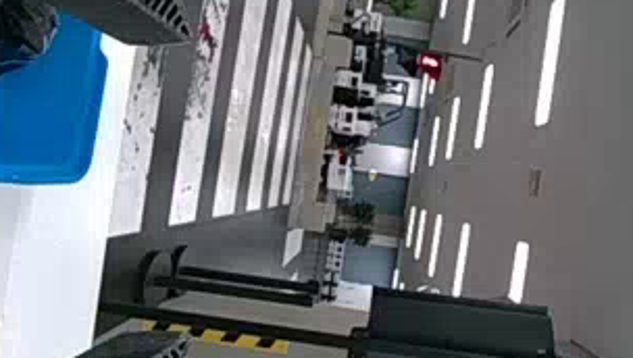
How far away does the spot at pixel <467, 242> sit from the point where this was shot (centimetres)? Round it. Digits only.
624
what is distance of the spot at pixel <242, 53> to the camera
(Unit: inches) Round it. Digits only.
135
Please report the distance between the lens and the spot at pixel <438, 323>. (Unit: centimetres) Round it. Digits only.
165
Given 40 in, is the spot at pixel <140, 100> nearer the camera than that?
No.
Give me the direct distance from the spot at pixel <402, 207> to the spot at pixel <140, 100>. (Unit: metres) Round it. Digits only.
10.23
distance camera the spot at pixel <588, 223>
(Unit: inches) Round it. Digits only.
117
